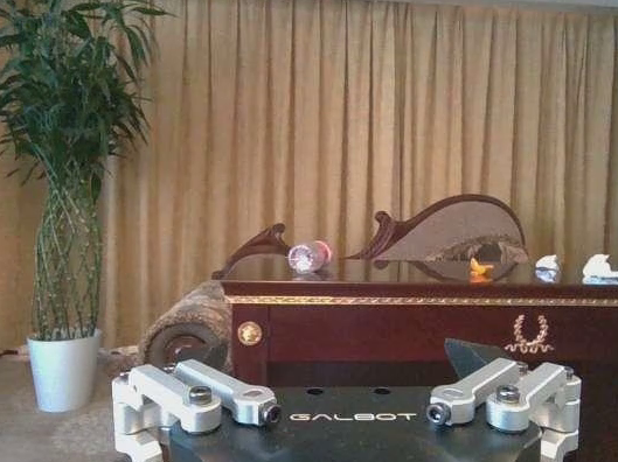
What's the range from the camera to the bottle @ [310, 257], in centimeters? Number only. 92.8
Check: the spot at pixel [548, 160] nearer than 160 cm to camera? no
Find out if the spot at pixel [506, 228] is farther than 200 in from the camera no
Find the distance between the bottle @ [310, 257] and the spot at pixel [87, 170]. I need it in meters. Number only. 1.742
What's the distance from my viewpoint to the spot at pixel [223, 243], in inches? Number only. 116.3
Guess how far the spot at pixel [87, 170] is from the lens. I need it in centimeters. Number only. 224.9
